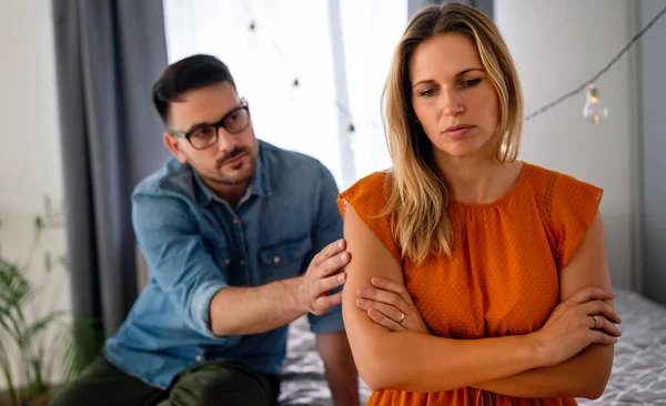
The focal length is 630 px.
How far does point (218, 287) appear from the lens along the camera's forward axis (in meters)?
1.50

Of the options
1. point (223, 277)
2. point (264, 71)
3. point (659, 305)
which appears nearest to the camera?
point (223, 277)

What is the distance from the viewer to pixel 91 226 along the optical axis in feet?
8.48

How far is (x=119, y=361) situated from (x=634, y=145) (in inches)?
74.5

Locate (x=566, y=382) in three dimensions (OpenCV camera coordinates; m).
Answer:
(0.38, 0.29, 1.02)

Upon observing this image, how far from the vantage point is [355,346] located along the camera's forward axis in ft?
3.51

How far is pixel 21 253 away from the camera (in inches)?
106

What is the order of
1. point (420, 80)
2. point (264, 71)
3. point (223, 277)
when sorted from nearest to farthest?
point (420, 80) → point (223, 277) → point (264, 71)

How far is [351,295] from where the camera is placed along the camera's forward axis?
3.58ft

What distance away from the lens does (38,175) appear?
8.81 ft

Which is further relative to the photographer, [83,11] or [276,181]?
[83,11]

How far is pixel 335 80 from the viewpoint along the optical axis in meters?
2.60

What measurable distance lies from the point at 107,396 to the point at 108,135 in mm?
1197

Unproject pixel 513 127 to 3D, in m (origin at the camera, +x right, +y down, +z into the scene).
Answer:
(0.33, -0.14, 1.15)

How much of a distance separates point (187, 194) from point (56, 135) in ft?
4.25

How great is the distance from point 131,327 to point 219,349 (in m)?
0.32

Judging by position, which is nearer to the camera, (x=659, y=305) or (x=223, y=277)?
(x=223, y=277)

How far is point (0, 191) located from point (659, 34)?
2654 mm

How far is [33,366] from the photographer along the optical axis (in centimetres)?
262

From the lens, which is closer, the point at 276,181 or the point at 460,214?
the point at 460,214

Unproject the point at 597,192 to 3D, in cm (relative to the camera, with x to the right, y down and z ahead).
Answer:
(48, -2, 114)

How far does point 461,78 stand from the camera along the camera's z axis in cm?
109

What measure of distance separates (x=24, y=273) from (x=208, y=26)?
131 centimetres
